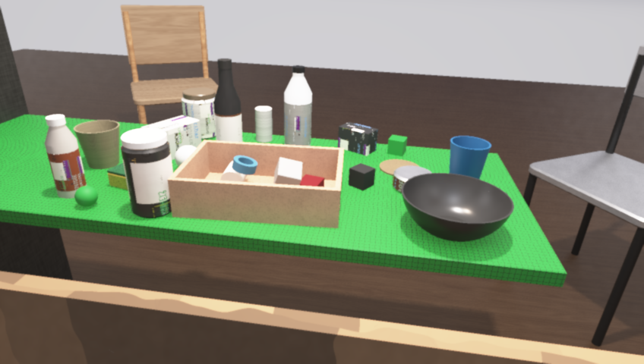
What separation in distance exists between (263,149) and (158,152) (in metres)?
0.243

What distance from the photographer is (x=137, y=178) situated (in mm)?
740

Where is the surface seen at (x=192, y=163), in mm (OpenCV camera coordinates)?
(-251, -36, 847)

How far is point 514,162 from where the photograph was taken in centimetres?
273.7

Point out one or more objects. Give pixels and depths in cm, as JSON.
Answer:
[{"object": "cup", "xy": [99, 142], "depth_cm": 92.7}, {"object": "cube", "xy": [396, 145], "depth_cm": 108.2}, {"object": "ball", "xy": [86, 196], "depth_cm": 78.9}, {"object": "jar", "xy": [200, 109], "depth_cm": 110.7}]

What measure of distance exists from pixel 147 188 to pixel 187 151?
0.203 metres

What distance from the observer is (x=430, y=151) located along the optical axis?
3.703 ft

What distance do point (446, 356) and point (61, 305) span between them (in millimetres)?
308

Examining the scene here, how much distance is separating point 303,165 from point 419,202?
0.261m

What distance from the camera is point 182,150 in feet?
3.075

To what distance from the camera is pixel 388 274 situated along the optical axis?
1673 millimetres

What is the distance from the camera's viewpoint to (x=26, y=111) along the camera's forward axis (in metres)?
1.289

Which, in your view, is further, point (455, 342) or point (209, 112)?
point (209, 112)

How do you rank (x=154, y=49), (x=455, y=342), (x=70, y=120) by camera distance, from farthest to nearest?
(x=154, y=49)
(x=70, y=120)
(x=455, y=342)

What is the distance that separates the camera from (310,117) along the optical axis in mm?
1068

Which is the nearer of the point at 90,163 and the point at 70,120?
the point at 90,163

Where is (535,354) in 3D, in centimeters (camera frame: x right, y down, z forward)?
(15.4, 12.5, 31.5)

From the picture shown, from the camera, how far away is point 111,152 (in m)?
0.953
